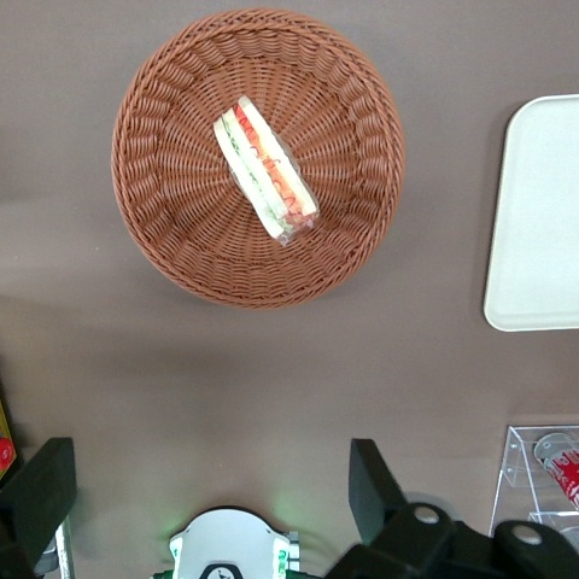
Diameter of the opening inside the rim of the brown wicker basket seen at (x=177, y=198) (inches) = 10.8
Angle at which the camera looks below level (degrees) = 68
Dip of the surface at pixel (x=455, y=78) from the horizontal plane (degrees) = 0
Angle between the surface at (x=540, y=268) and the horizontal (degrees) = 0
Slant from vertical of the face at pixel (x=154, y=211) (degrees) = 32
